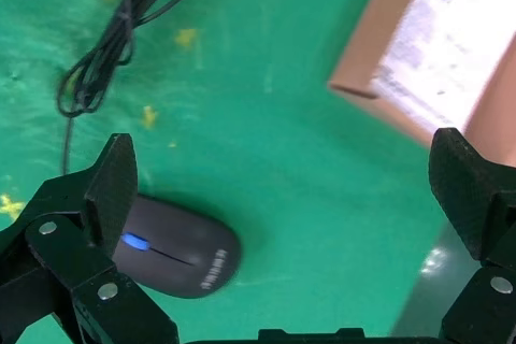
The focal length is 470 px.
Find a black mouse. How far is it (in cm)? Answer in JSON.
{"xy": [175, 247], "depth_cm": 31.0}
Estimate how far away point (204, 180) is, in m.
0.33
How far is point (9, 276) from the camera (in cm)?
9.3
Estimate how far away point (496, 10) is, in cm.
42.1
